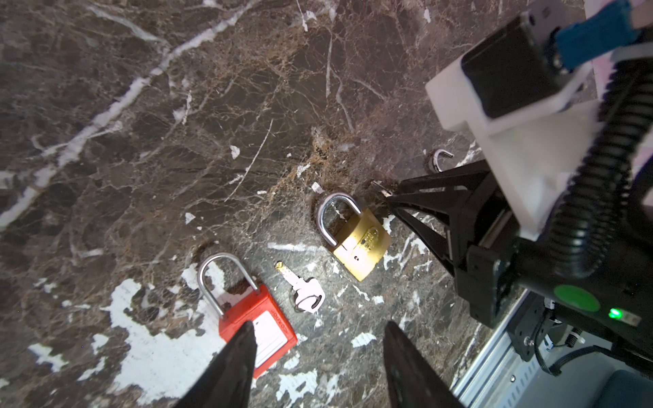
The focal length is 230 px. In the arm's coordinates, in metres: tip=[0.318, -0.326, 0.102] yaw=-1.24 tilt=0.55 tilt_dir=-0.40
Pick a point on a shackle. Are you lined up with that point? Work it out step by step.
Shackle: at (218, 255)
Going straight down, the gripper lands at: (269, 265)
Error right in the picture: about -0.036 m
Error up in the picture: about 0.015 m
Picture right, in the arm's axes = (cos(yaw), sin(yaw)) = (cos(-1.24), sin(-1.24)) = (0.325, -0.946)
Picture up, in the arm's axes = (-sin(yaw), cos(yaw)) = (0.946, 0.325)
Move = error right * picture right + error up * picture up = -0.036 * (0.325, -0.946) + 0.015 * (0.946, 0.325) = (0.002, 0.039) m
Goal = tip + move = (0.318, -0.326) + (0.002, 0.039) = (0.320, -0.287) m
Length of the move = sqrt(0.002^2 + 0.039^2) = 0.039 m
Lined up (within 0.02 m)? 0.039 >= 0.02, so no
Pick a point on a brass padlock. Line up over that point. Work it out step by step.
Brass padlock: at (361, 242)
Going straight down, the gripper lands at: (269, 265)
Error right in the picture: about 0.073 m
Error up in the picture: about 0.014 m
Picture right, in the arm's axes = (cos(yaw), sin(yaw)) = (cos(-1.24), sin(-1.24)) = (0.325, -0.946)
Picture up, in the arm's axes = (-sin(yaw), cos(yaw)) = (0.946, 0.325)
Move = error right * picture right + error up * picture up = 0.073 * (0.325, -0.946) + 0.014 * (0.946, 0.325) = (0.037, -0.065) m
Goal = tip + move = (0.318, -0.326) + (0.037, -0.065) = (0.355, -0.391) m
Length of the move = sqrt(0.037^2 + (-0.065)^2) = 0.075 m
Lined up before the move (within 0.02 m)? 0.075 >= 0.02, so no
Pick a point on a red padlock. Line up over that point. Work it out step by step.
Red padlock: at (257, 308)
Going straight down, the gripper lands at: (269, 265)
Error right in the picture: about -0.013 m
Error up in the picture: about -0.021 m
Picture right, in the arm's axes = (cos(yaw), sin(yaw)) = (cos(-1.24), sin(-1.24)) = (0.325, -0.946)
Picture up, in the arm's axes = (-sin(yaw), cos(yaw)) = (0.946, 0.325)
Move = error right * picture right + error up * picture up = -0.013 * (0.325, -0.946) + (-0.021) * (0.946, 0.325) = (-0.024, 0.005) m
Goal = tip + move = (0.318, -0.326) + (-0.024, 0.005) = (0.294, -0.321) m
Length of the move = sqrt((-0.024)^2 + 0.005^2) = 0.025 m
Lined up before the move (within 0.02 m)? 0.025 >= 0.02, so no
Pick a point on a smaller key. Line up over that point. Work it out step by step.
Smaller key: at (309, 299)
Going straight down, the gripper lands at: (269, 265)
Error right in the picture: about 0.033 m
Error up in the picture: about -0.031 m
Picture right, in the arm's axes = (cos(yaw), sin(yaw)) = (cos(-1.24), sin(-1.24)) = (0.325, -0.946)
Picture up, in the arm's axes = (-sin(yaw), cos(yaw)) = (0.946, 0.325)
Move = error right * picture right + error up * picture up = 0.033 * (0.325, -0.946) + (-0.031) * (0.946, 0.325) = (-0.019, -0.041) m
Goal = tip + move = (0.318, -0.326) + (-0.019, -0.041) = (0.299, -0.367) m
Length of the move = sqrt((-0.019)^2 + (-0.041)^2) = 0.045 m
Lined up before the move (within 0.02 m)? 0.045 >= 0.02, so no
